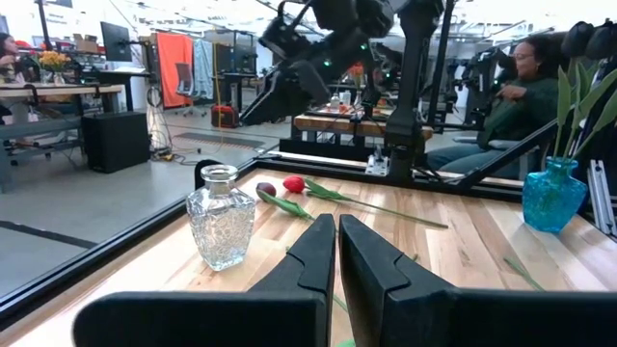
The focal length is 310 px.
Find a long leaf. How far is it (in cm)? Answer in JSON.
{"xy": [285, 205], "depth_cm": 57.9}
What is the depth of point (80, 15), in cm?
354.0
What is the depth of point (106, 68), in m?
3.470
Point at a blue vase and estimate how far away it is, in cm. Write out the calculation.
Pixel: (553, 192)
Edges: (547, 232), (560, 158)
Size in the image = sqrt((560 - 547)**2 + (232 - 158)**2) = 75 px
True size ~ 13.5 cm
Distance = focal length * true size / size in the image = 310 * 13.5 / 75 = 55.8 cm
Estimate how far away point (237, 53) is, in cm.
446.8
